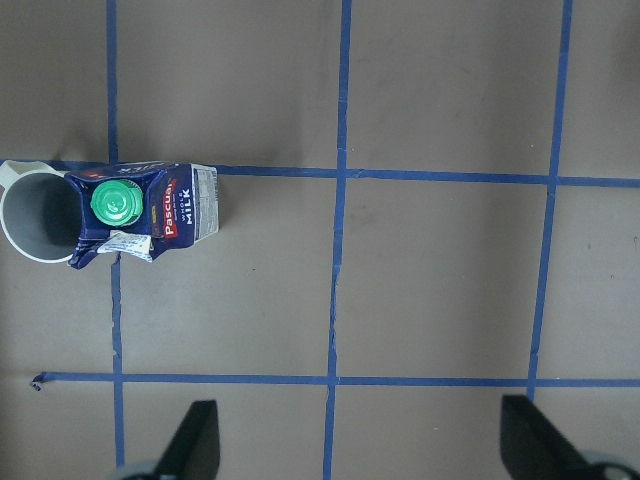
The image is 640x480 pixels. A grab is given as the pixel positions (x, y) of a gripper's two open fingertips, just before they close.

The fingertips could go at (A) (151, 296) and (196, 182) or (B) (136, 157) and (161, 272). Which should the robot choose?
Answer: B

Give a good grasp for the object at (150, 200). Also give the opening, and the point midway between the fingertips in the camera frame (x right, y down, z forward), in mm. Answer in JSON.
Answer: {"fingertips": [[117, 161], [133, 260]], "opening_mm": 71, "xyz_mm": [-139, -21, 331]}

